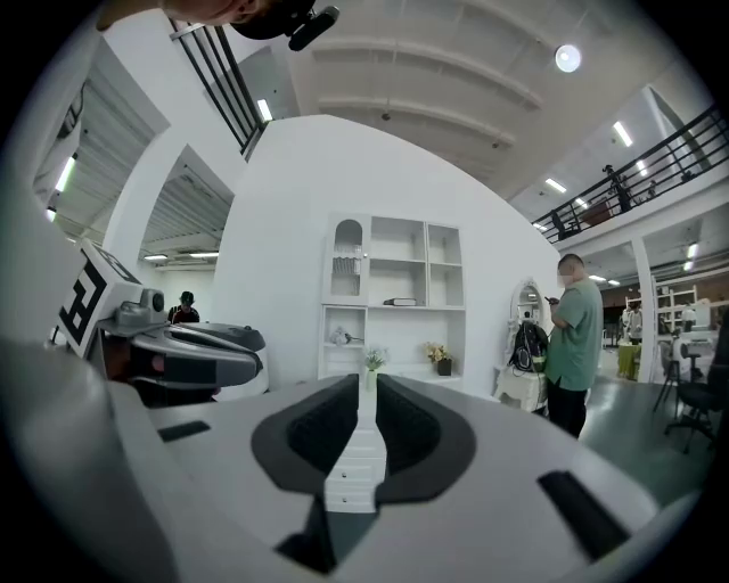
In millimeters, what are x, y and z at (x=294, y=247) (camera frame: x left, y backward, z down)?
(633, -1383, -375)

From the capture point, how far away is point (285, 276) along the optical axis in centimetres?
134.7

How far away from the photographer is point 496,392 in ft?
4.18

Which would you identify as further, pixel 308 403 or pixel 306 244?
pixel 306 244

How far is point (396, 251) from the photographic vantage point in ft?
4.71

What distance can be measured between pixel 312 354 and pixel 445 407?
4.524 ft

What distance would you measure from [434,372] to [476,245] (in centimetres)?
125.7

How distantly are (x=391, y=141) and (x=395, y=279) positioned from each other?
1.68 meters

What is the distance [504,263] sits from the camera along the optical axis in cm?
150.7

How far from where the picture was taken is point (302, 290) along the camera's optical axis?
133.9 cm

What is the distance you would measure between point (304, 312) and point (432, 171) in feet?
6.37

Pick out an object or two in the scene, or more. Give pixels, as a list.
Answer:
- desk (362, 450)

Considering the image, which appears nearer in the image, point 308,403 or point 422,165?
point 308,403

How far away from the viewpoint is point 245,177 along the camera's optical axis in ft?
4.84

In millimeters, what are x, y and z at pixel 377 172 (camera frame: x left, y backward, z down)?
(-94, -1543, -1210)

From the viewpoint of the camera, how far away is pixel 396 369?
127.9 centimetres

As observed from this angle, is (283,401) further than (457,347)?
No

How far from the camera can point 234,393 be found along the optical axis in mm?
690
